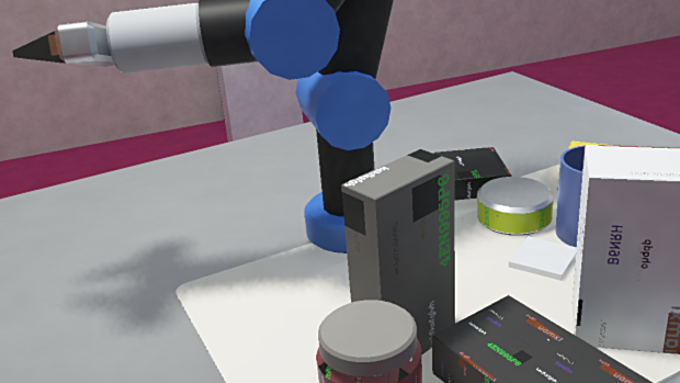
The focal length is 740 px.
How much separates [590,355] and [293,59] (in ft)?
1.13

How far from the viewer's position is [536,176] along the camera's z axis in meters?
0.93

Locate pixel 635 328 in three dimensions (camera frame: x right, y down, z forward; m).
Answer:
(0.249, 0.116, 0.607)

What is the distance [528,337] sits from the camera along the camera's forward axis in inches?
22.92

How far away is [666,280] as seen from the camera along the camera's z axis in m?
0.58

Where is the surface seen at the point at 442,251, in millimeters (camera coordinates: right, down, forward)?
(86, 50, 610)

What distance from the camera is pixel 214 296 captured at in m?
0.74

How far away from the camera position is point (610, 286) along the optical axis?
59.5 centimetres

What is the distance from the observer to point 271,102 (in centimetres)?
208.1

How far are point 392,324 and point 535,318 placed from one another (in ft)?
0.63

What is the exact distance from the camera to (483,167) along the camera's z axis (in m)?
0.90

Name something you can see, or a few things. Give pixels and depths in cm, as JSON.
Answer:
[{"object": "box", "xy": [405, 239], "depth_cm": 57.2}, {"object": "can", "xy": [514, 205], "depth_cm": 79.0}]

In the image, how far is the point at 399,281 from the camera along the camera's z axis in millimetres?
583

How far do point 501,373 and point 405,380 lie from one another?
0.431ft

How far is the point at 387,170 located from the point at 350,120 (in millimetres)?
169
